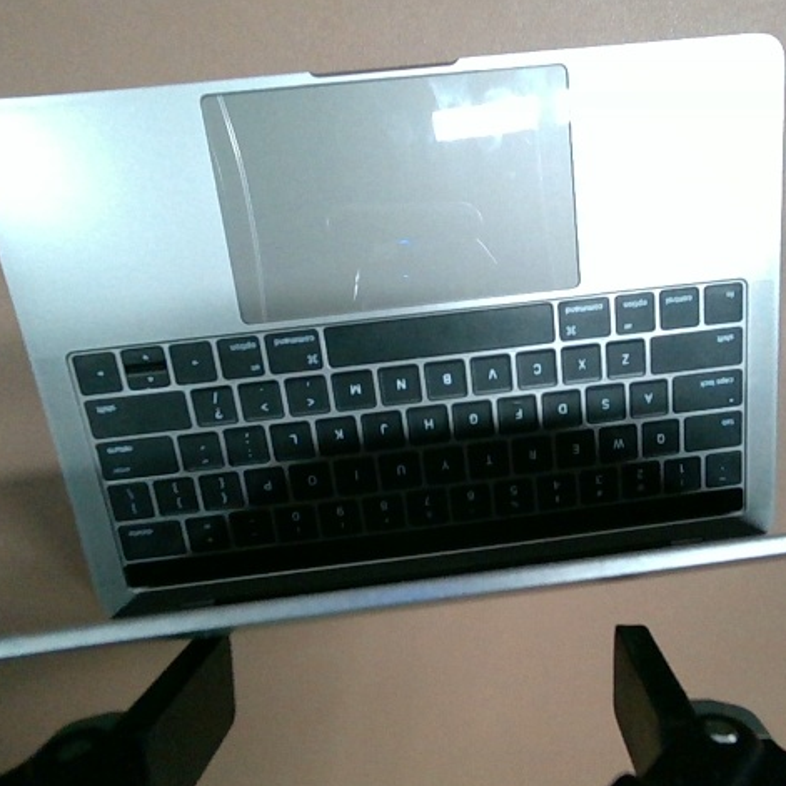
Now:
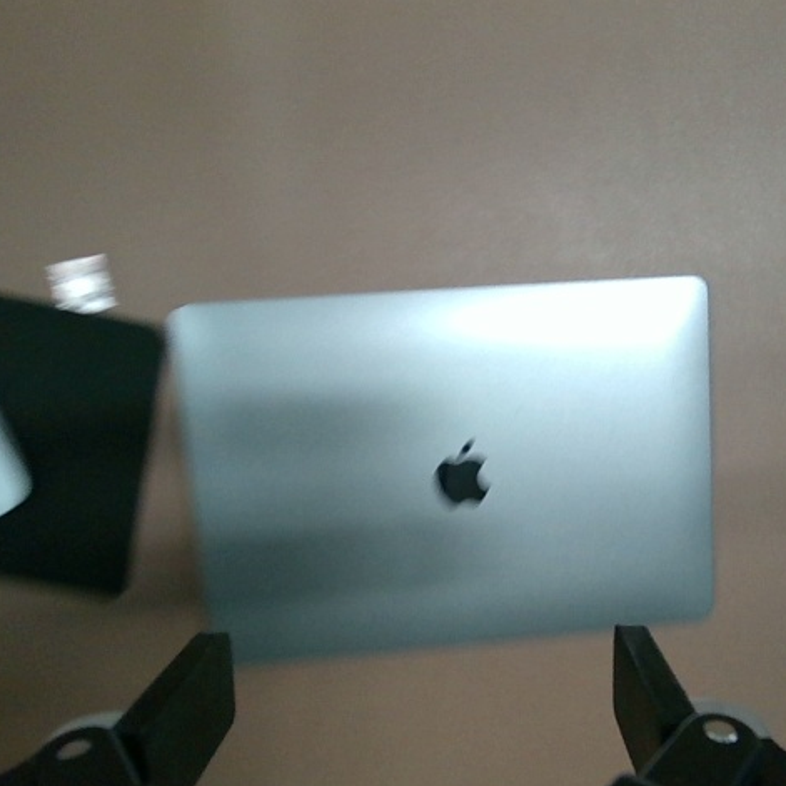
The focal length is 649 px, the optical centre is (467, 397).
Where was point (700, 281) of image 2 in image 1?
[774, 40]
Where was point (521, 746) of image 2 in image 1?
[521, 702]
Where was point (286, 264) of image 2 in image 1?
[131, 35]
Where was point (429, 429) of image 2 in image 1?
[372, 287]
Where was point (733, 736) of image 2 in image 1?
on the gripper
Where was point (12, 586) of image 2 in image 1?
out of view
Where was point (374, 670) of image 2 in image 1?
[322, 617]
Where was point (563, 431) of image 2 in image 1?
[567, 283]
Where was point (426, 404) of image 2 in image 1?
[364, 250]
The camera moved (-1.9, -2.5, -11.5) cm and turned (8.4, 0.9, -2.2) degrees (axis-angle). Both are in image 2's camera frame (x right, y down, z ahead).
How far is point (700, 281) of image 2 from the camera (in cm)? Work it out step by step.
Same point in image 1: (774, 40)
Lens distortion: small
Without the rotation = (774, 40) rotated by (-8.4, -0.9, 2.2) degrees = (753, 168)
Shift in y = 168 - 281 = -113 px
Pixels from centre = 168 - 397 = -229 px
Depth = (focal length * move down - pixels from centre * move ahead) / shift = (649 * (-2.5) - (-229) * (-11.5)) / (-113) = (-1622.5 - 2633.5) / (-113) = -4256 / (-113) = 37.7 cm
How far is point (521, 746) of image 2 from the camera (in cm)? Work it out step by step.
Same point in image 1: (521, 702)
Lens distortion: small
Without the rotation = (521, 702) rotated by (-8.4, -0.9, 2.2) degrees = (500, 829)
Shift in y = 829 - 746 = 83 px
Pixels from centre = 829 - 397 = 432 px
Depth = (focal length * move down - pixels from centre * move ahead) / shift = (649 * (-2.5) - 432 * (-11.5)) / 83 = (-1622.5 - (-4968)) / 83 = 3345.5 / 83 = 40.3 cm
